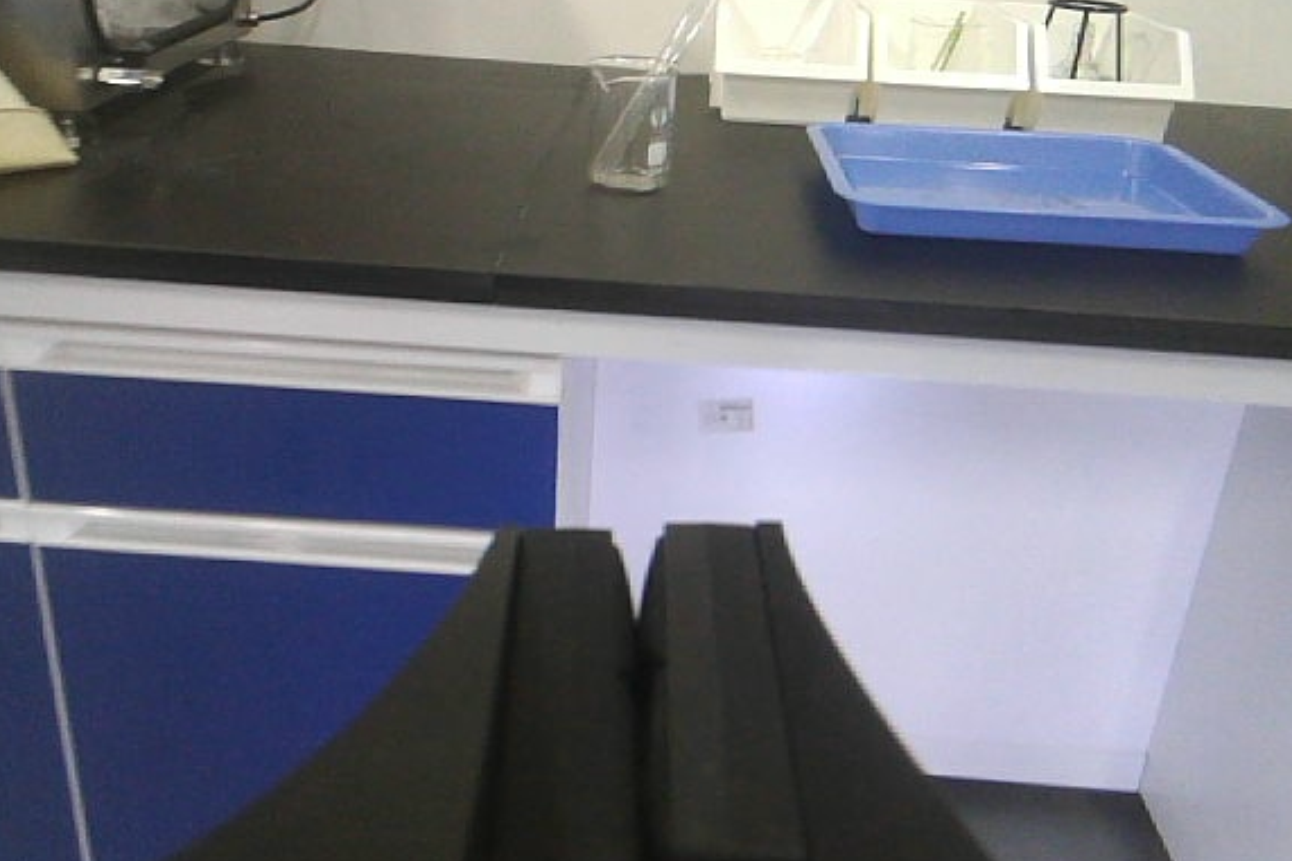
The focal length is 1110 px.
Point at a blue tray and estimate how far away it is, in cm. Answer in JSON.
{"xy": [1110, 175], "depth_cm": 100.3}
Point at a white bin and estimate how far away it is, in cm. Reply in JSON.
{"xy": [793, 30], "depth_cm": 130.6}
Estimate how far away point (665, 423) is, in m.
1.169
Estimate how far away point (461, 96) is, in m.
1.199
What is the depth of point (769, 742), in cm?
8.2
